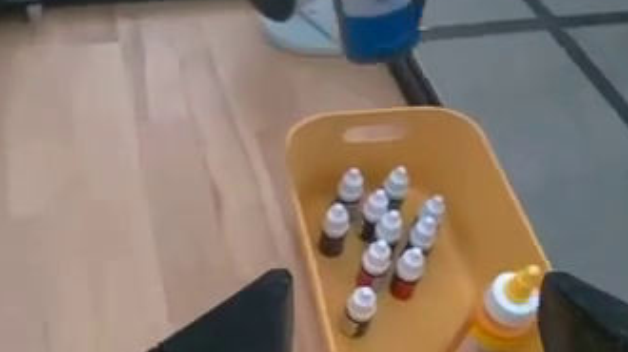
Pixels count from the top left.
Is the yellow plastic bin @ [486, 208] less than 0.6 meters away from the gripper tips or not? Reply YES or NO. YES
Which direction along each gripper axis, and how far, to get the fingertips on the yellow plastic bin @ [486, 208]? right by 0.077 meters, down by 0.103 meters, forward by 0.313 meters
